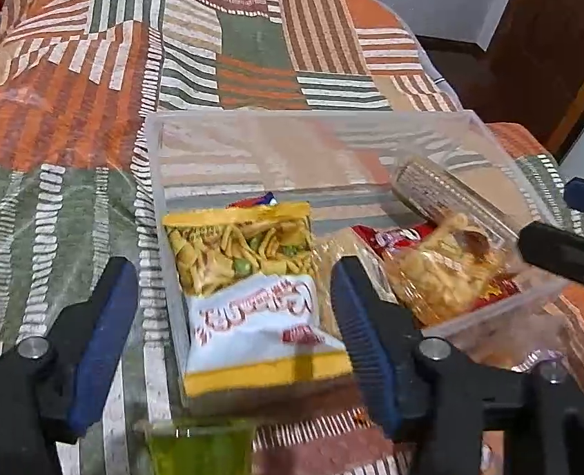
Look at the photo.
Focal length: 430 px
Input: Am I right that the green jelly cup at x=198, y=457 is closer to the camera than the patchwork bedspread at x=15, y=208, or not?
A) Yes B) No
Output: A
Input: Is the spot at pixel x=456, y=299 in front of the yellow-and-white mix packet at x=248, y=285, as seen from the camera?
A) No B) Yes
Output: A
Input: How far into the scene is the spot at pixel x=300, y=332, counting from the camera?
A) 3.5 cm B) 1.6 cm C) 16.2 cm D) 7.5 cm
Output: C
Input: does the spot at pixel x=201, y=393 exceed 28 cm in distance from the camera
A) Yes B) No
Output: B
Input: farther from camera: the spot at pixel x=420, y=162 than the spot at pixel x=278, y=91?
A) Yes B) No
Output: B
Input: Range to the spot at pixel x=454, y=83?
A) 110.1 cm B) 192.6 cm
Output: B
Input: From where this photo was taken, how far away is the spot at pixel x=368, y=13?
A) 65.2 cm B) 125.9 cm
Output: A
